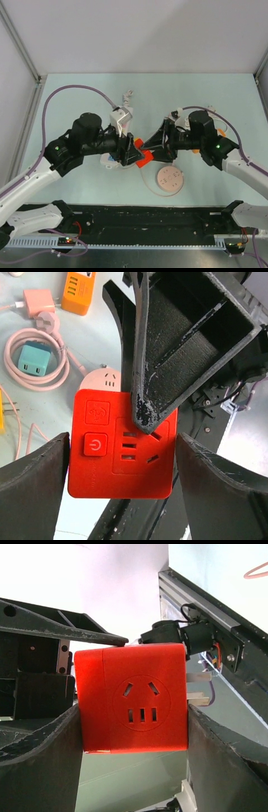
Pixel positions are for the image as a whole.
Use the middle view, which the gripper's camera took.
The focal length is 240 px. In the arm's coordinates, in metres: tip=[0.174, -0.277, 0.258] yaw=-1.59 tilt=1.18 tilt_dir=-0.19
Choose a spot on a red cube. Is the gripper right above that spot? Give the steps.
Red cube: pixel (110, 478)
Going straight down, the gripper lands at: (123, 437)
Offset right in the picture ≈ -0.012 m
Offset up in the picture ≈ -0.024 m
Picture right, in the arm's axes = (cos(yaw), sin(yaw)) = (cos(-1.59), sin(-1.59)) = (-0.019, -1.000)
Picture up, in the arm's axes = (-sin(yaw), cos(yaw)) = (1.000, -0.019)
Move = offset right × picture right + offset up × picture up = -0.012 × (-0.019, -1.000) + (-0.024) × (1.000, -0.019) = (-0.024, 0.012) m
Goal = tip + move = (0.174, -0.277) + (-0.024, 0.012) = (0.150, -0.265) m
Length of the move = √((-0.024)² + 0.012²) = 0.027 m
Lined up (within 0.02 m)? 0.027 ≥ 0.02, so no
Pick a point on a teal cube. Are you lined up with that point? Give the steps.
Teal cube: pixel (34, 361)
Going straight down, the gripper lands at: (123, 437)
Offset right in the picture ≈ -0.058 m
Offset up in the picture ≈ 0.141 m
Picture right, in the arm's axes = (cos(yaw), sin(yaw)) = (cos(-1.59), sin(-1.59)) = (-0.019, -1.000)
Picture up, in the arm's axes = (-sin(yaw), cos(yaw)) = (1.000, -0.019)
Move = offset right × picture right + offset up × picture up = -0.058 × (-0.019, -1.000) + 0.141 × (1.000, -0.019) = (0.142, 0.055) m
Goal = tip + move = (0.174, -0.277) + (0.142, 0.055) = (0.316, -0.222) m
Length of the move = √(0.142² + 0.055²) = 0.152 m
Lined up (within 0.02 m)? 0.152 ≥ 0.02, so no
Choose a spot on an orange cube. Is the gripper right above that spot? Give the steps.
Orange cube: pixel (78, 291)
Going straight down, the gripper lands at: (123, 437)
Offset right in the picture ≈ 0.003 m
Offset up in the picture ≈ 0.286 m
Picture right, in the arm's axes = (cos(yaw), sin(yaw)) = (cos(-1.59), sin(-1.59)) = (-0.019, -1.000)
Picture up, in the arm's axes = (-sin(yaw), cos(yaw)) = (1.000, -0.019)
Move = offset right × picture right + offset up × picture up = 0.003 × (-0.019, -1.000) + 0.286 × (1.000, -0.019) = (0.286, -0.008) m
Goal = tip + move = (0.174, -0.277) + (0.286, -0.008) = (0.460, -0.285) m
Length of the move = √(0.286² + (-0.008)²) = 0.286 m
Lined up (within 0.02 m)? 0.286 ≥ 0.02, so no
